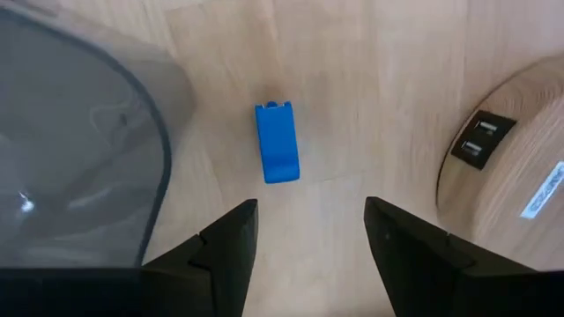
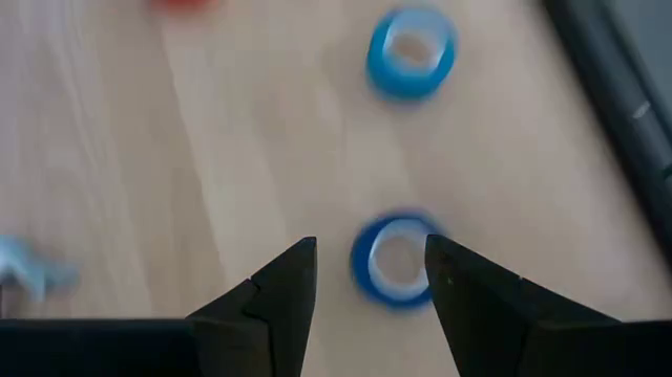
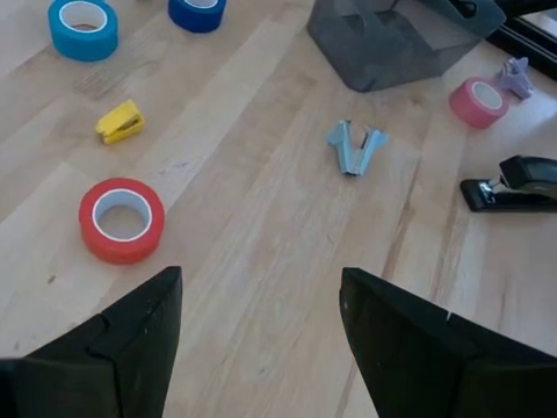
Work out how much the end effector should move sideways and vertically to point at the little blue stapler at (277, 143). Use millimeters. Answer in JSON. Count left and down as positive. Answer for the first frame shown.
{"left_mm": 13, "down_mm": -17}

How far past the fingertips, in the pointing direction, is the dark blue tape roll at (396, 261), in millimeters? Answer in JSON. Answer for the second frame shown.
{"value_mm": 103}

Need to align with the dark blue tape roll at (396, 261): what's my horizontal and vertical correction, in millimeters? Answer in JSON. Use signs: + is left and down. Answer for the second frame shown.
{"left_mm": -29, "down_mm": 69}

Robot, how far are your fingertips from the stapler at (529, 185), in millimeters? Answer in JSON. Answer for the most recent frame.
{"value_mm": 384}

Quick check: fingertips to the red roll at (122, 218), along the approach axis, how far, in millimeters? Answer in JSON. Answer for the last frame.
{"value_mm": 178}

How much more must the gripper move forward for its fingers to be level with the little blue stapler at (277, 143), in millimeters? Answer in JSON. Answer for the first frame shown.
{"value_mm": 30}

